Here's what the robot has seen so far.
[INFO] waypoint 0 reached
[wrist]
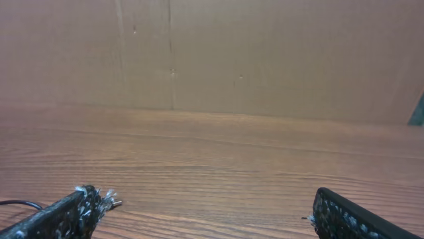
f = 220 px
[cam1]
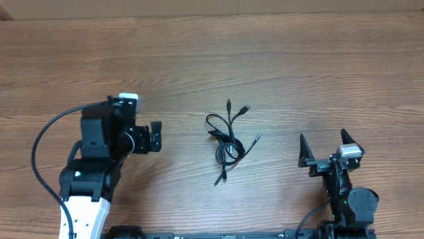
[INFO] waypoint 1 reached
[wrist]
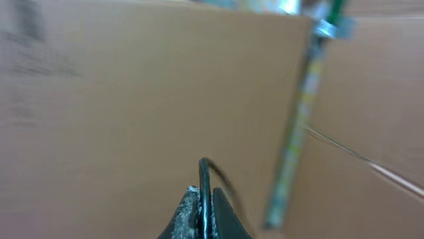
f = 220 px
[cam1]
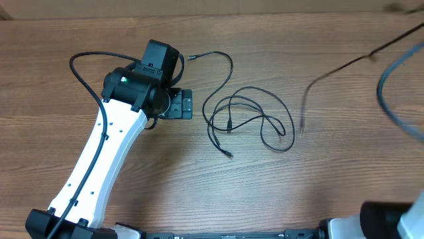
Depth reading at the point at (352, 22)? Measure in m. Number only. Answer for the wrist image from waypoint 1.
0.463
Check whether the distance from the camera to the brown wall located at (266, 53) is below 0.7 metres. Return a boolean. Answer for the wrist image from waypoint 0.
True
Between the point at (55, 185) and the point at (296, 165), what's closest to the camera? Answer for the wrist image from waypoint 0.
point at (55, 185)
